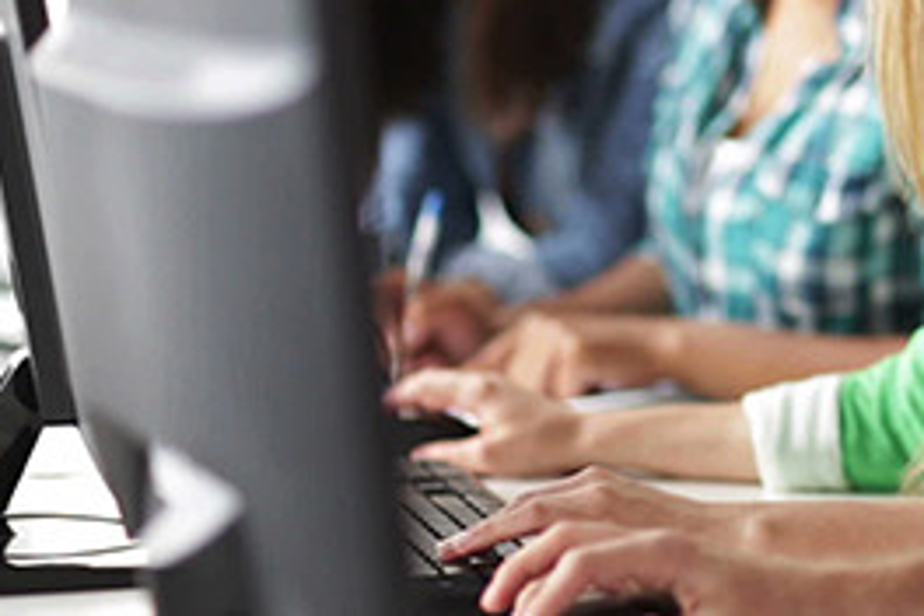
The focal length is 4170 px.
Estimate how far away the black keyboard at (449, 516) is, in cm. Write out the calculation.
Opposite edges: (430, 463), (430, 577)
Physical size: about 5.7 cm
Size in the image = 577 - 463 = 114 px
Depth = focal length * physical size / size in the image = 4170 * 5.7 / 114 = 208.5 cm
